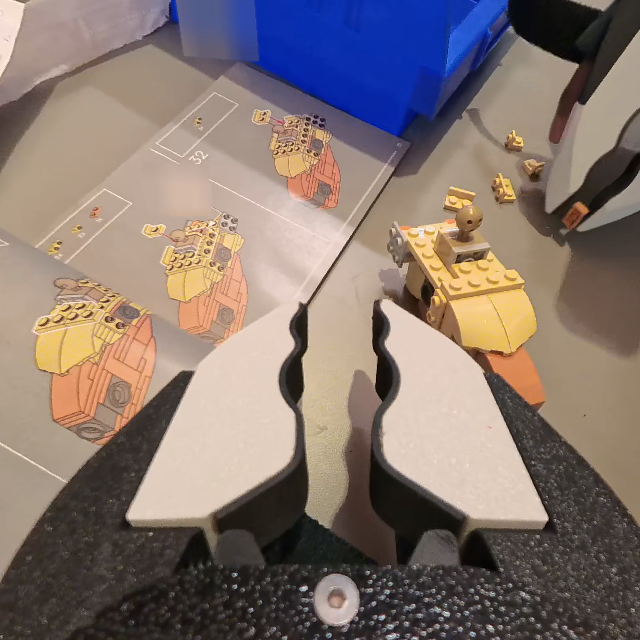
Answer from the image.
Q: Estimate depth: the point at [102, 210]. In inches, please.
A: 8.0 in.
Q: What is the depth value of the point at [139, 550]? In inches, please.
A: 2.3 in.
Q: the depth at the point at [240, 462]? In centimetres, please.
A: 7.1 cm.
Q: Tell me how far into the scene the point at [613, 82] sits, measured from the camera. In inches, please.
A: 6.8 in.
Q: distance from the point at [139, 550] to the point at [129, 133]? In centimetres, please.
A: 23.8 cm.
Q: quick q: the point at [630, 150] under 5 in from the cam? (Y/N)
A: N.
